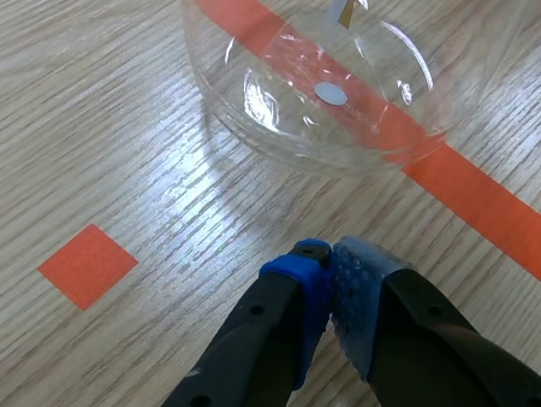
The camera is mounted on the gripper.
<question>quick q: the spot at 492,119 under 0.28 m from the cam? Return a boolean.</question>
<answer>true</answer>
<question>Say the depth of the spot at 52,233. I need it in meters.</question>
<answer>About 0.141 m from the camera.</answer>
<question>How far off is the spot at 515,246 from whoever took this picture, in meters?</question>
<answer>Looks like 0.142 m.</answer>
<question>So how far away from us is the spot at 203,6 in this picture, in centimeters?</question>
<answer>That's 18.7 cm.</answer>
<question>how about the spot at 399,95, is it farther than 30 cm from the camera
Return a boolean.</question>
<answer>false</answer>
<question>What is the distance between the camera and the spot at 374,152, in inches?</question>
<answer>Depth: 6.2 in.</answer>
